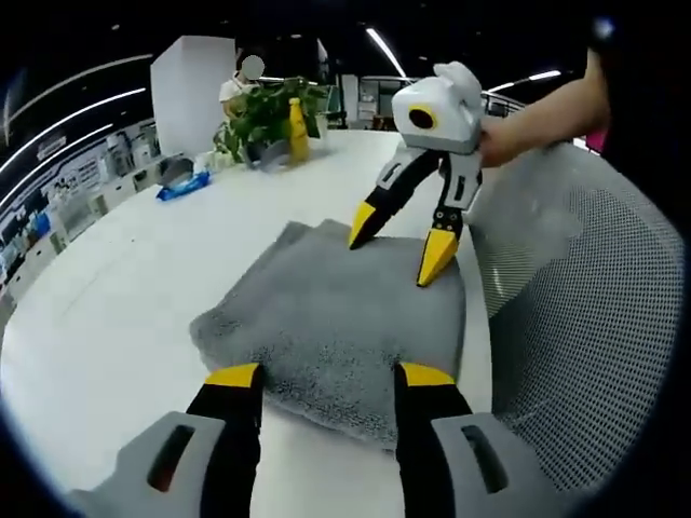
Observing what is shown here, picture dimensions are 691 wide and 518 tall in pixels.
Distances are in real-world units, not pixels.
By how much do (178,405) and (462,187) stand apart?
292 mm

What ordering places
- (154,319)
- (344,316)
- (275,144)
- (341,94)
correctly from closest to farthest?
(344,316), (154,319), (275,144), (341,94)

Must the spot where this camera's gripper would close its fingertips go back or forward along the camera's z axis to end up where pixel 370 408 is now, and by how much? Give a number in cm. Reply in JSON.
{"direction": "back", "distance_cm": 2.4}

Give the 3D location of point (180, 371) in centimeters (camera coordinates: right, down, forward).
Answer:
(-12.9, 9.0, 14.0)

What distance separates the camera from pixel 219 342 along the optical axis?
0.124 meters

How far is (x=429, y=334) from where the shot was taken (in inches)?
5.40

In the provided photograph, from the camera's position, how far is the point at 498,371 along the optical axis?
13.8cm

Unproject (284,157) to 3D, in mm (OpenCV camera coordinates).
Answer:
(-146, -292, 574)

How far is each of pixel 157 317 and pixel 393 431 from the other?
0.794 feet

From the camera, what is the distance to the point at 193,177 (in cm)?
53.9

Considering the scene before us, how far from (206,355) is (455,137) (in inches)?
9.91

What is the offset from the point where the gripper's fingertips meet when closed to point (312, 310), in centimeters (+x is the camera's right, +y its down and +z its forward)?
(-1.4, -1.9, 2.6)

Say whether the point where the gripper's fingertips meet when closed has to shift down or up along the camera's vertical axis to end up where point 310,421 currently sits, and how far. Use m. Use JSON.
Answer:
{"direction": "down", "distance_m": 0.051}

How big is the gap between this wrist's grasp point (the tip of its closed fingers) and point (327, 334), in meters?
0.014

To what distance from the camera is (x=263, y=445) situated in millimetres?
104

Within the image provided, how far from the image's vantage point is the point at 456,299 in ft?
0.525

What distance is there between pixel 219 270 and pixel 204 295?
0.042 m

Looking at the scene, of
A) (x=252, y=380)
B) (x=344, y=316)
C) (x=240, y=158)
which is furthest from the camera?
(x=240, y=158)

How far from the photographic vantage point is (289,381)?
11.0 cm

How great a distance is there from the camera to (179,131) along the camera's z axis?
2259 millimetres

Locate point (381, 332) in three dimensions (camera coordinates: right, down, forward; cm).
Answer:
(2.8, 4.4, 13.8)

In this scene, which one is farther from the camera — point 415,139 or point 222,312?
point 415,139

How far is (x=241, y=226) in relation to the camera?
331mm

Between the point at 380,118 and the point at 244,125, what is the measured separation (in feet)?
21.426

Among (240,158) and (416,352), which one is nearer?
(416,352)

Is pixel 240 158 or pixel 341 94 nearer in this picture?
pixel 240 158

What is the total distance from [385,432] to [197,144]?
11.432 feet
